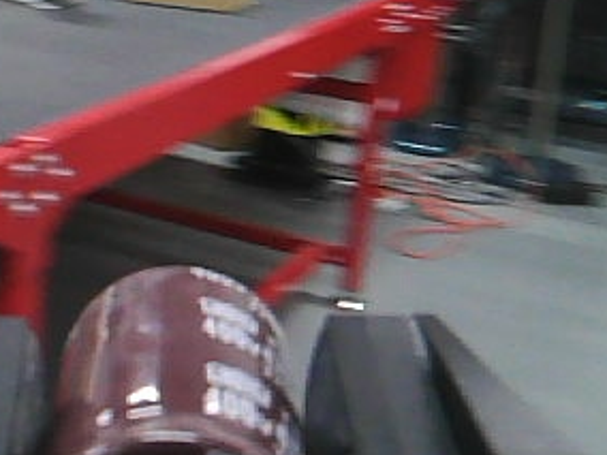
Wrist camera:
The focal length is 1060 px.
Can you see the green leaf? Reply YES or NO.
NO
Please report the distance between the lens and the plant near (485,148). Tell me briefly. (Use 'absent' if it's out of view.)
absent
